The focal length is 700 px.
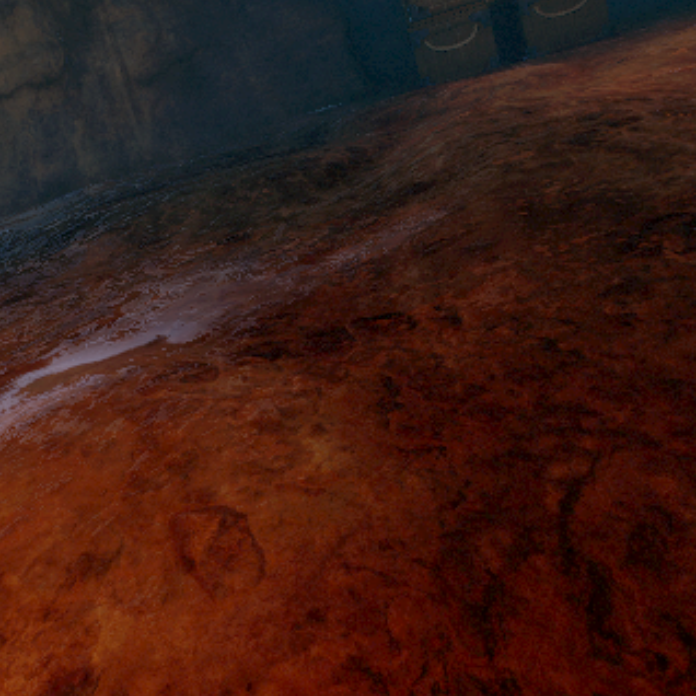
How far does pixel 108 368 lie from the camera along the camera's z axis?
201 centimetres

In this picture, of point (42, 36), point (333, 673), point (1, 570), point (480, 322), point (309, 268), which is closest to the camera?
point (333, 673)

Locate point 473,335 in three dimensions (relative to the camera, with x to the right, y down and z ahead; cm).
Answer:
(30, -4, 179)

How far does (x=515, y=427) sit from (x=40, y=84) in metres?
9.96

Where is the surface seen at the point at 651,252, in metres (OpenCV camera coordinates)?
(0.77, -0.26, 1.92)

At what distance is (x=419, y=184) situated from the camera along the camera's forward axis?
343cm

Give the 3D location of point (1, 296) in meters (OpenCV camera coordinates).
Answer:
(-1.97, -0.29, 3.73)

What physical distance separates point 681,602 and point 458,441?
1.54 ft

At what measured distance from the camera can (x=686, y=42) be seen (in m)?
5.67

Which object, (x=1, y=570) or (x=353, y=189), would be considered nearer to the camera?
(x=1, y=570)

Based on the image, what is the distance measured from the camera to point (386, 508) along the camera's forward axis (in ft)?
4.12

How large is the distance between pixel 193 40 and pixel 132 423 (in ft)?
34.9

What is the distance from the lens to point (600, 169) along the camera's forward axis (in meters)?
2.66

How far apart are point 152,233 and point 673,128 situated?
282 cm

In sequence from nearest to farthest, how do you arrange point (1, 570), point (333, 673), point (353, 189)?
point (333, 673) < point (1, 570) < point (353, 189)

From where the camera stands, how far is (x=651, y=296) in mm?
1732

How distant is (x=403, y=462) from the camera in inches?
54.0

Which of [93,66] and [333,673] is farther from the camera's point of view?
[93,66]

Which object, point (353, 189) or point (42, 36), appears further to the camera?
point (42, 36)

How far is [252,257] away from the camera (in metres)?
3.15

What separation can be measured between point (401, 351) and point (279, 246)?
5.14 ft

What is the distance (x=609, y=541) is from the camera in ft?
3.74

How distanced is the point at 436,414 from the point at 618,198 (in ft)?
4.05
